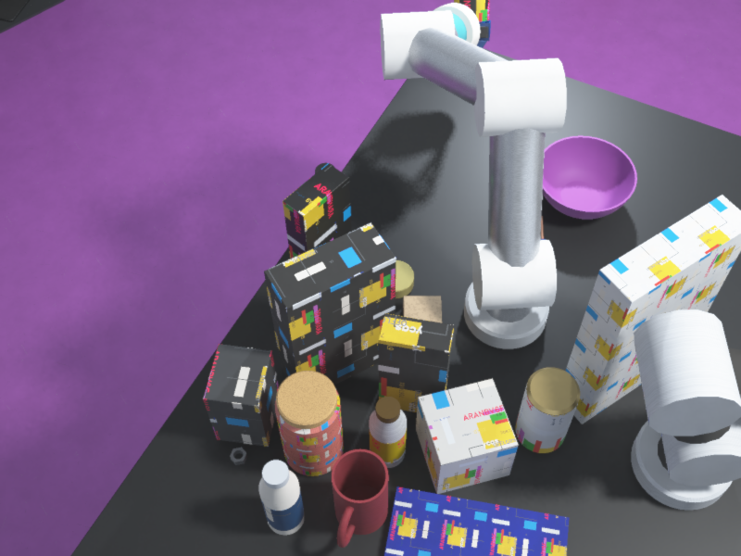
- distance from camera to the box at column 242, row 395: 45.3 inches
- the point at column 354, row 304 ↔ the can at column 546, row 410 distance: 10.5 inches
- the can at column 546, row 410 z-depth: 44.7 inches
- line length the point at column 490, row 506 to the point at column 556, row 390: 6.7 inches
